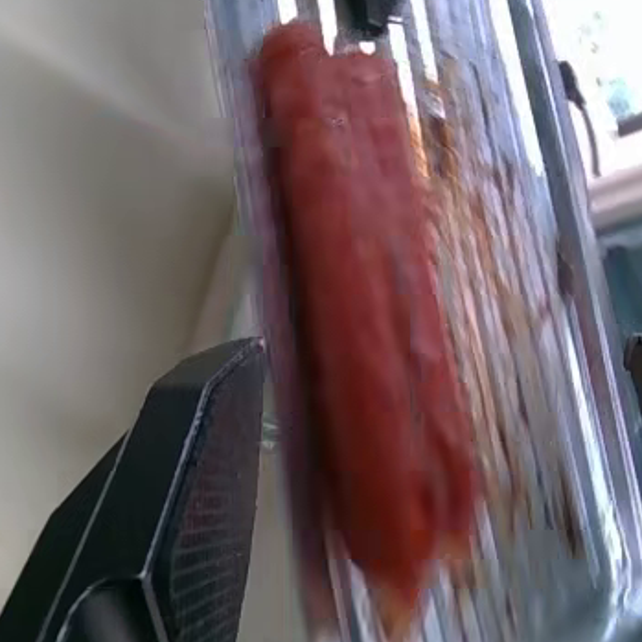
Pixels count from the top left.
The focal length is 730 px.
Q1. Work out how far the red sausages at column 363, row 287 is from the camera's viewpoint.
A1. It's roughly 10.9 centimeters from the lens.

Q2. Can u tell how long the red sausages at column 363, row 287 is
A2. close to 9.3 centimeters

